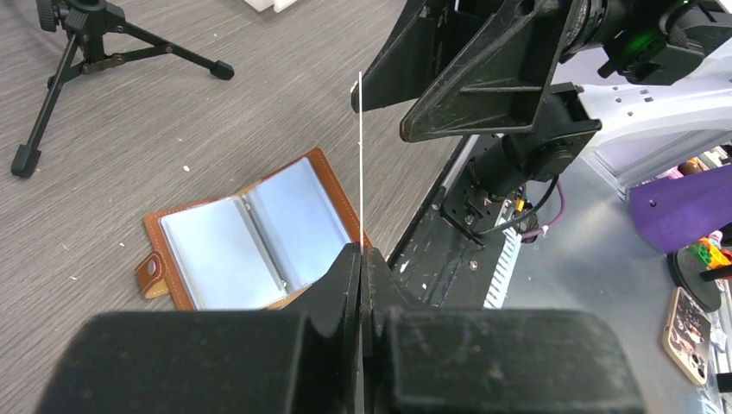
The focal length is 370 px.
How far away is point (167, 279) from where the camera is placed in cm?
26.5

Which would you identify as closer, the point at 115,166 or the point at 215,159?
the point at 115,166

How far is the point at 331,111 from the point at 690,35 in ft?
1.033

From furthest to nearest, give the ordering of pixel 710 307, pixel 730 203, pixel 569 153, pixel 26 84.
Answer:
pixel 710 307 > pixel 730 203 > pixel 569 153 > pixel 26 84

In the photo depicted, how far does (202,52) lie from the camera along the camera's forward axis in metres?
0.379

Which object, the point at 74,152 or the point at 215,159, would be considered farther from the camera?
the point at 215,159

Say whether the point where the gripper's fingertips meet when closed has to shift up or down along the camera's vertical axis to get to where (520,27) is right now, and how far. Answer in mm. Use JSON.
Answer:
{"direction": "up", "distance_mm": 104}

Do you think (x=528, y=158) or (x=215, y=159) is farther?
(x=528, y=158)

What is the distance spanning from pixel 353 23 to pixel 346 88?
13.7 centimetres

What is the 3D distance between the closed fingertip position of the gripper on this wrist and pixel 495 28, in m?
0.127

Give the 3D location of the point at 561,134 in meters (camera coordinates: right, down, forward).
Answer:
(0.193, -0.073, 0.365)

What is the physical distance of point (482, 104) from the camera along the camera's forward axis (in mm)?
201

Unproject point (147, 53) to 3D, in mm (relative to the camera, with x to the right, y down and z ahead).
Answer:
(-186, -131, 315)

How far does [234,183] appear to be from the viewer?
32.9 centimetres

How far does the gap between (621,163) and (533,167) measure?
0.406 meters

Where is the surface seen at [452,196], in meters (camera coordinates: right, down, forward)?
(0.103, -0.014, 0.444)

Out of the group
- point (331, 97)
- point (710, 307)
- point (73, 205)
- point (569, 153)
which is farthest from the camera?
point (710, 307)

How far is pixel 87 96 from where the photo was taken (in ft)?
0.990

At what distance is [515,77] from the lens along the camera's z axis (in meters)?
0.203

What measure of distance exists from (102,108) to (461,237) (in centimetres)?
36.9

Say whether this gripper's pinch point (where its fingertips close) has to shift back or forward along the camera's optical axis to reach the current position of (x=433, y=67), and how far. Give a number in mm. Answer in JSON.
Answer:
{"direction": "forward", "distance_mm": 89}

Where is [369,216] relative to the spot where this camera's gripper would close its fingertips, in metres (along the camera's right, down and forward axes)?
(0.007, -0.009, 0.234)

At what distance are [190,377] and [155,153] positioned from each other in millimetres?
325

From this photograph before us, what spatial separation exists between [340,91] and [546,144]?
0.782 feet

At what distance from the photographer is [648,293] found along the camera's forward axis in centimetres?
56.4

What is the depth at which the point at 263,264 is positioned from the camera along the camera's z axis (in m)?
0.295

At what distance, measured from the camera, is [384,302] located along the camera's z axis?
8.7 cm
